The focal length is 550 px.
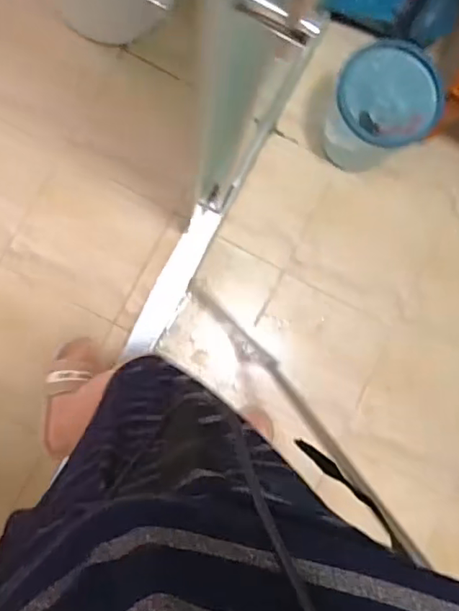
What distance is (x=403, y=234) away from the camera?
1.361 meters

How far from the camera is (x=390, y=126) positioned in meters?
1.267

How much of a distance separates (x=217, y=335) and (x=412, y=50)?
0.744 meters

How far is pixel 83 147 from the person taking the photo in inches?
52.49

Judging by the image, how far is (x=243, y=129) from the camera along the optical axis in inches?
52.27

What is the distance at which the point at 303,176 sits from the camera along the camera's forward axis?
52.72 inches

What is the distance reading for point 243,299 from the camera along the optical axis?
4.390ft

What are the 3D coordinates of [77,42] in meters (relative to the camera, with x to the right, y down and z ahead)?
(-0.371, -0.643, 1.319)

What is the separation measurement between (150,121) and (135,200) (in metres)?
0.200

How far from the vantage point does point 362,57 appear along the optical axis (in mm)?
1151

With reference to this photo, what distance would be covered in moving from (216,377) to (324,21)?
0.931 meters

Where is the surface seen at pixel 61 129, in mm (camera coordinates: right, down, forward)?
(-411, -433, 1328)

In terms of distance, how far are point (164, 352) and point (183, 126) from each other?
56.0 cm

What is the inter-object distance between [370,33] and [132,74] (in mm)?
604

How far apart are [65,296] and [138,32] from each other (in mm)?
667

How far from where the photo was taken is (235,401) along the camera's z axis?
1.305 meters

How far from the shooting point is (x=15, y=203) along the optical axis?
1.309 m

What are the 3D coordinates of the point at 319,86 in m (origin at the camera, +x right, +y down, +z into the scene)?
(0.230, -0.562, 1.393)
